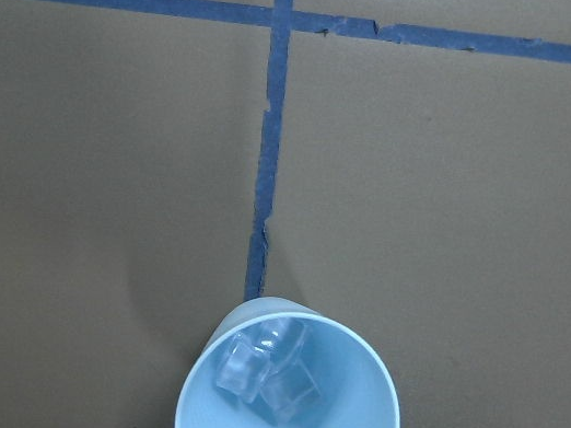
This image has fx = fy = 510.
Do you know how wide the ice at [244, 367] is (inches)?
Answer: 0.9in
